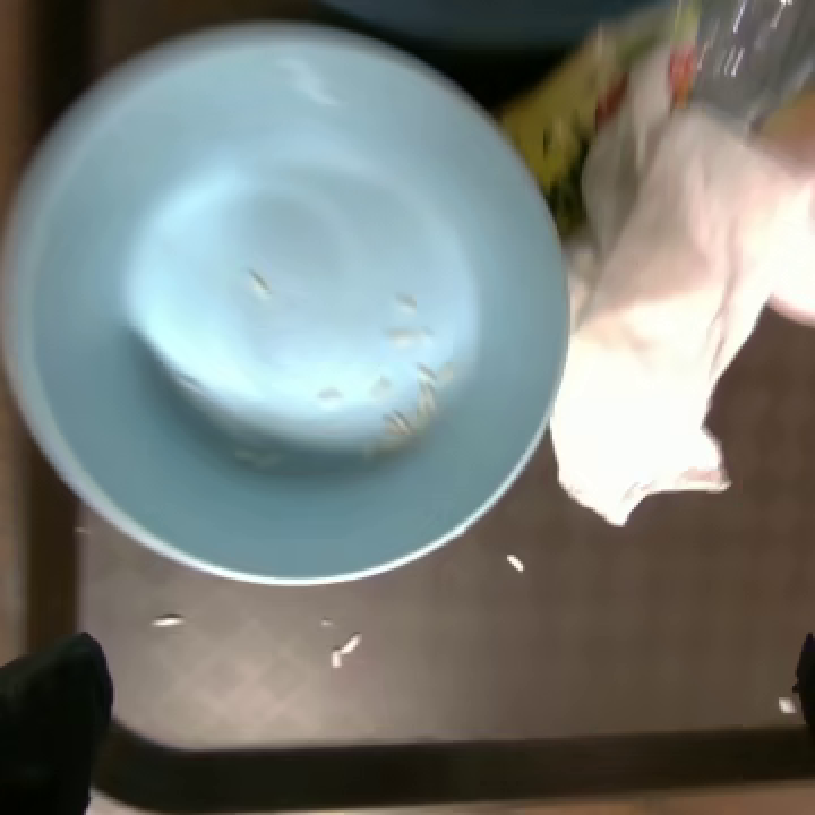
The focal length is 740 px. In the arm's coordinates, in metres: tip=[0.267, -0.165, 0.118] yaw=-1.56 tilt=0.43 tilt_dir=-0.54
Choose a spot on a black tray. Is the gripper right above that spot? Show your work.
Black tray: pixel (580, 678)
Spot straight below the gripper: (363, 501)
Offset right in the picture ≈ 0.071 m
Offset up in the picture ≈ -0.065 m
Picture right, in the arm's axes = (cos(yaw), sin(yaw)) = (cos(-1.56), sin(-1.56)) = (0.011, -1.000)
Picture up, in the arm's axes = (-sin(yaw), cos(yaw)) = (1.000, 0.011)
Move = offset right * picture right + offset up * picture up = 0.071 * (0.011, -1.000) + (-0.065) * (1.000, 0.011) = (-0.064, -0.072) m
New position = tip + move = (0.267, -0.165) + (-0.064, -0.072) = (0.203, -0.237) m
Distance to move = sqrt((-0.064)^2 + (-0.072)^2) = 0.096 m
Lined up (within 0.02 m)? 0.096 >= 0.02, so no
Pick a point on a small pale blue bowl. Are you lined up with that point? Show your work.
Small pale blue bowl: pixel (284, 295)
Spot straight below the gripper: (363, 501)
Offset right in the picture ≈ -0.019 m
Offset up in the picture ≈ 0.054 m
Picture right, in the arm's axes = (cos(yaw), sin(yaw)) = (cos(-1.56), sin(-1.56)) = (0.011, -1.000)
Picture up, in the arm's axes = (-sin(yaw), cos(yaw)) = (1.000, 0.011)
Move = offset right * picture right + offset up * picture up = -0.019 * (0.011, -1.000) + 0.054 * (1.000, 0.011) = (0.054, 0.020) m
New position = tip + move = (0.267, -0.165) + (0.054, 0.020) = (0.321, -0.145) m
Distance to move = sqrt(0.054^2 + 0.020^2) = 0.058 m
Lined up (within 0.02 m)? 0.058 >= 0.02, so no
